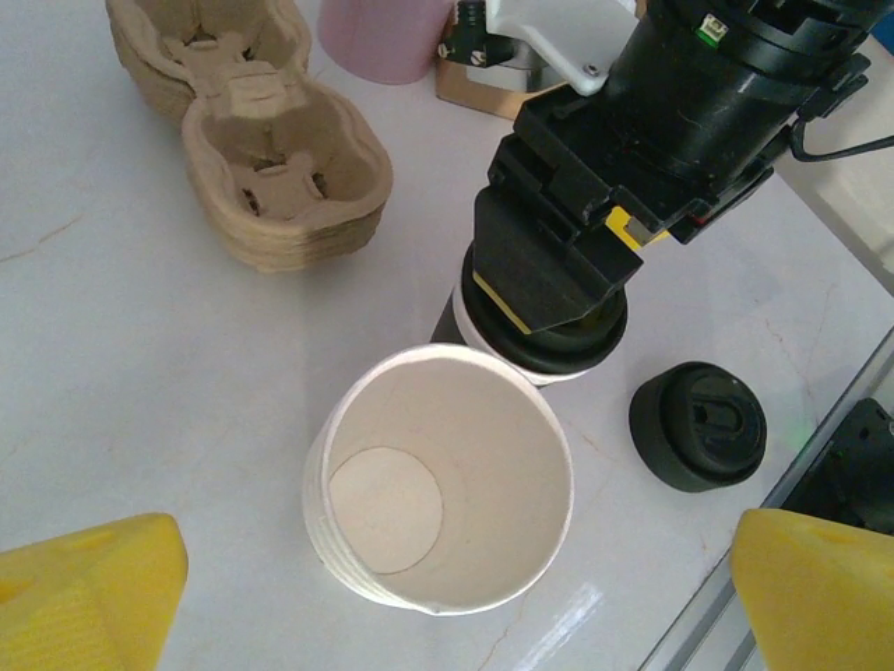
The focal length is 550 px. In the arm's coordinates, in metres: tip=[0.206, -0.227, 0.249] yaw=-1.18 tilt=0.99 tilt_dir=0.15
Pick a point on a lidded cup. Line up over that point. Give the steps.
Lidded cup: at (559, 366)
Where the gripper would land: (367, 577)
Gap right in the picture ≈ 0.094 m
Gap up in the picture ≈ 0.097 m
Picture right, in the arm's axes = (cos(yaw), sin(yaw)) = (cos(-1.18), sin(-1.18)) = (0.381, -0.925)
Picture up, in the arm's axes = (-sin(yaw), cos(yaw)) = (0.925, 0.381)
Move = gap right · picture right + gap up · picture up = 0.094 · (0.381, -0.925) + 0.097 · (0.925, 0.381) = (0.126, -0.050) m
New position = tip + move = (0.206, -0.227) + (0.126, -0.050) = (0.332, -0.277) m
Distance to move = √(0.126² + (-0.050)²) = 0.136 m
Lined up already (within 0.02 m)? 0.136 ≥ 0.02, so no
